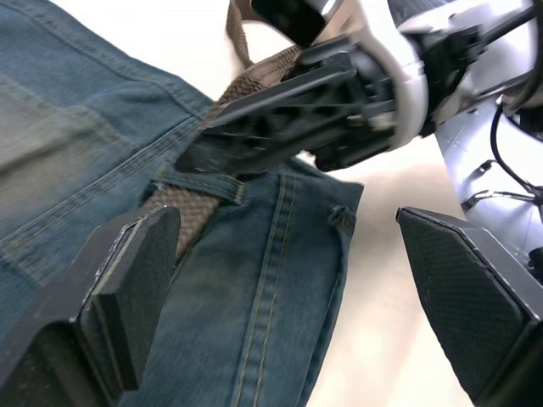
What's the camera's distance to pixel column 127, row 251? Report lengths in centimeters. Depth: 6.7cm.
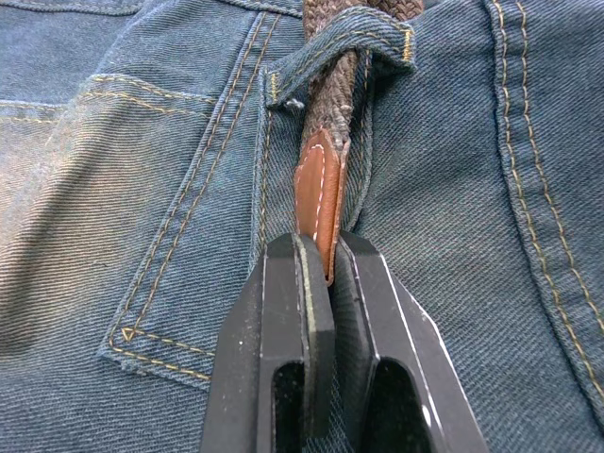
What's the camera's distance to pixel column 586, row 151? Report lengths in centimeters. Depth: 9.8cm.
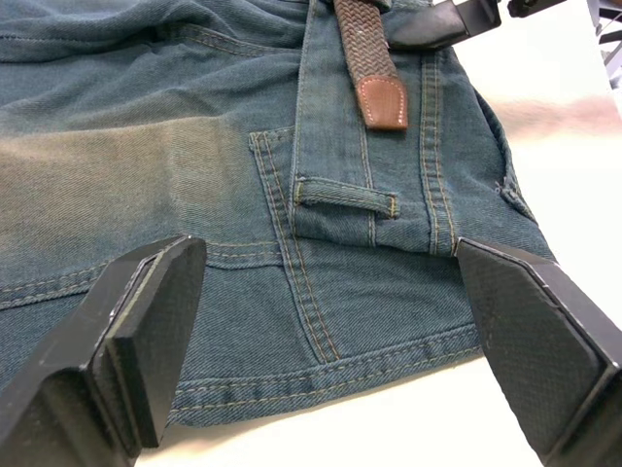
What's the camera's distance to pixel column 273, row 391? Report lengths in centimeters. Depth: 18.3cm.
